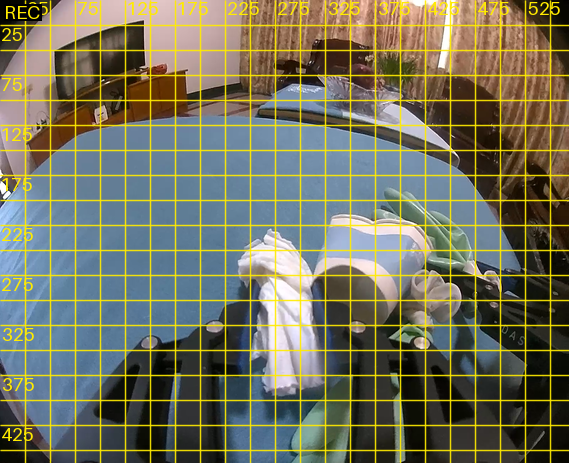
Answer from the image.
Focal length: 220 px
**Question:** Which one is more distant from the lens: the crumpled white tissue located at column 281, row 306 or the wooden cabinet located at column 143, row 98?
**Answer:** The wooden cabinet

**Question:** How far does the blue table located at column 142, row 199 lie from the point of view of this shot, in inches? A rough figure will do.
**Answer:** ~8 in

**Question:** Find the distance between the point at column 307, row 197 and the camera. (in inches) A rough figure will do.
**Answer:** ~9 in

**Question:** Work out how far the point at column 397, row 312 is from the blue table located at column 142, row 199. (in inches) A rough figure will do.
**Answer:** ~11 in

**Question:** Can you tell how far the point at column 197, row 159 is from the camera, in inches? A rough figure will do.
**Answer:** ~11 in

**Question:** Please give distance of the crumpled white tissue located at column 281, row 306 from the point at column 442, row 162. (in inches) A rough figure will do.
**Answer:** ~18 in

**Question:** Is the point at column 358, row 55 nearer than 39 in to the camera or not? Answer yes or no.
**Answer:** No

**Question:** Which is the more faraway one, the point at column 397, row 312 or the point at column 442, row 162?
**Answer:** The point at column 442, row 162

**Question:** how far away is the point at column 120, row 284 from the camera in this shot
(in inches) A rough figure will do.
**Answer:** ~5 in

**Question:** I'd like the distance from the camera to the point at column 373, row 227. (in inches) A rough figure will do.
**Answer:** ~5 in

